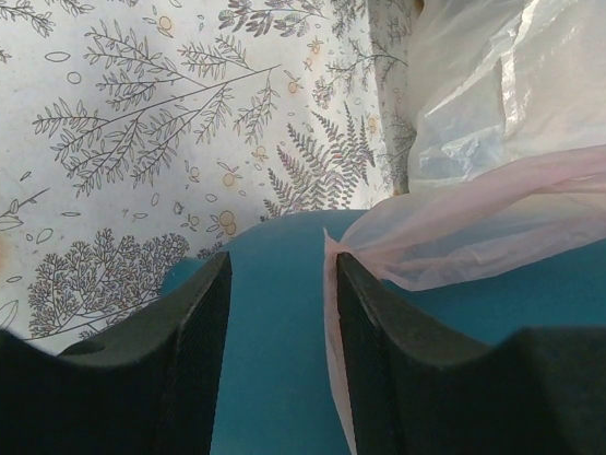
Q: Q: how far are the fingertips from the bag located at (570,14) in centimetres? Roughly is fine. Answer in JSON.
A: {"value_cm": 34}
